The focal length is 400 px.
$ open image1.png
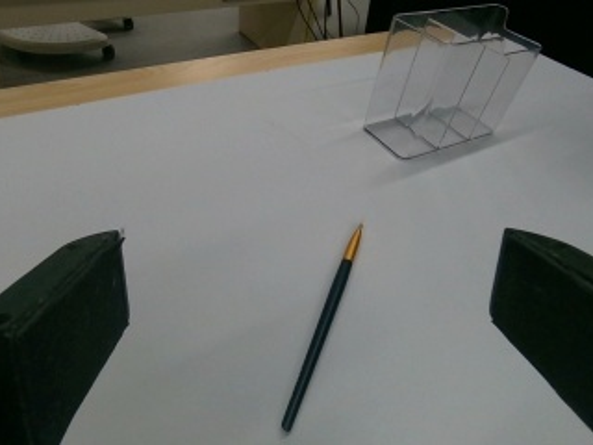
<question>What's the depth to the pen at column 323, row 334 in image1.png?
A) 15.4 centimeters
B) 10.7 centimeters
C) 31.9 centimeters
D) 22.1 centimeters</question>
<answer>D) 22.1 centimeters</answer>
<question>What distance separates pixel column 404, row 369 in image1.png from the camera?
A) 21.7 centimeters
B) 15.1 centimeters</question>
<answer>A) 21.7 centimeters</answer>
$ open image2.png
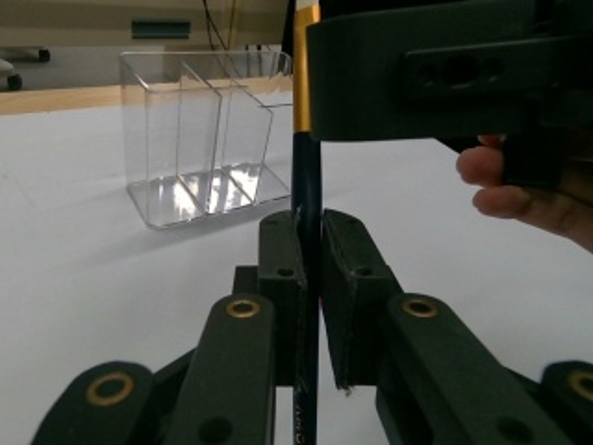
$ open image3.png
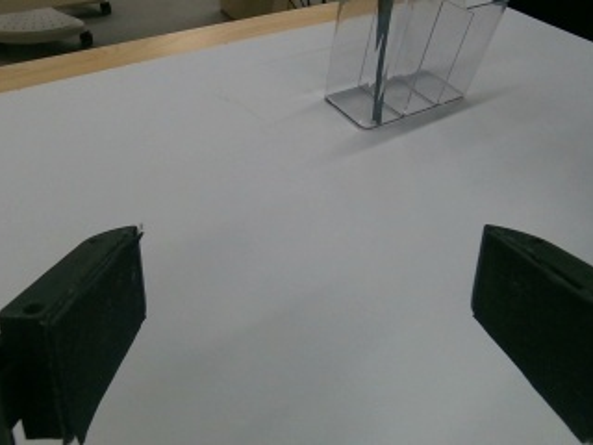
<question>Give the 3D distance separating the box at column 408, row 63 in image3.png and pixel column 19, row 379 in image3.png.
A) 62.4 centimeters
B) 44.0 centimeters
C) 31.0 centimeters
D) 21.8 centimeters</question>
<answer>C) 31.0 centimeters</answer>
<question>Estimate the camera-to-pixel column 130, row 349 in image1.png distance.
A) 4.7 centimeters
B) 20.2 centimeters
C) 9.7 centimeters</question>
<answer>B) 20.2 centimeters</answer>
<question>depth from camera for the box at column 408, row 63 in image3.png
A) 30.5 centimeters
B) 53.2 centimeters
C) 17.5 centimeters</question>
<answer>A) 30.5 centimeters</answer>
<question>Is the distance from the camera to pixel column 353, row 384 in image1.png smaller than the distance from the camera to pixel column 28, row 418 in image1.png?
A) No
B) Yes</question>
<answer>A) No</answer>
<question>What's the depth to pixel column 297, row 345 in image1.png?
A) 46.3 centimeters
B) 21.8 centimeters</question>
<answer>B) 21.8 centimeters</answer>
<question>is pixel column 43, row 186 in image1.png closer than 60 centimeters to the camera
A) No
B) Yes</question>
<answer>B) Yes</answer>
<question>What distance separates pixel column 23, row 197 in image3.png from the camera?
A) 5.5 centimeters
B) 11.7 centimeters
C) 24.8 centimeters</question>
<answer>C) 24.8 centimeters</answer>
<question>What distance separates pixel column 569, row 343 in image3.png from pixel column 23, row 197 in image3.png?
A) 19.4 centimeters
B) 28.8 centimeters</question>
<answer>B) 28.8 centimeters</answer>
